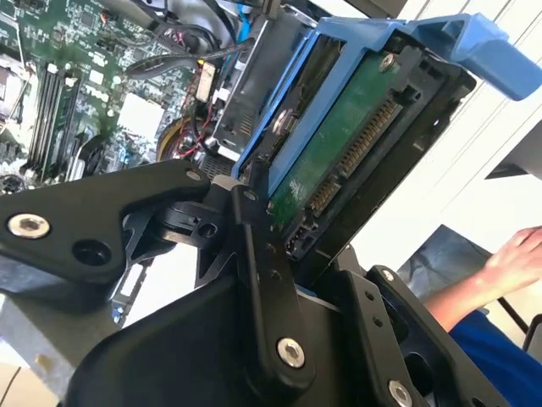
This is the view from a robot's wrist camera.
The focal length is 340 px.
Input: From the camera's viewpoint, is the spot at pixel (365,207) closer in than the spot at pixel (469,339)?
Output: yep
Input: Pick the farther one: the spot at pixel (268,162) or the spot at pixel (340,77). Answer in a sentence.
Output: Comparing how far the spot at pixel (268,162) and the spot at pixel (340,77) are from the camera, the farther is the spot at pixel (268,162).
Input: Distance, the spot at pixel (469,339) to the spot at pixel (428,187)? [cm] Answer in a sentence.
Output: A straight line from the spot at pixel (469,339) to the spot at pixel (428,187) would be 57.6cm long.
Input: Depth reading at the spot at pixel (57,250)? [cm] Answer in a sentence.
Output: The camera sees the spot at pixel (57,250) at a depth of 6.4cm.
Input: What's the depth of the spot at pixel (413,70) in this frame? [cm] Answer in a sentence.
Output: In this image, the depth of the spot at pixel (413,70) is roughly 8.8cm.
